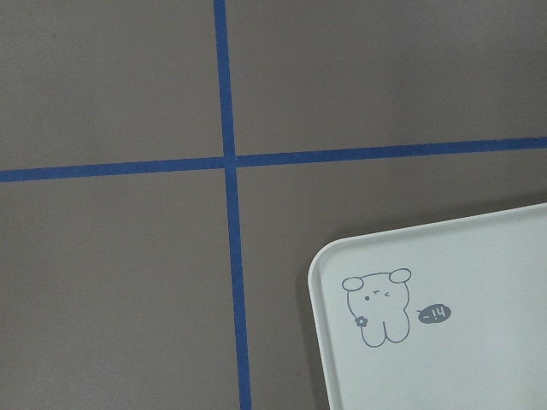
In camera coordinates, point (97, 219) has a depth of 34.0 cm.
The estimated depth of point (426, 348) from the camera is 34.1 cm.
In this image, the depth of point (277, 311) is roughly 34.1 cm.
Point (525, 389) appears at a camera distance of 34.2 cm.
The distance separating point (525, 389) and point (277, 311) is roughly 22.6 cm.
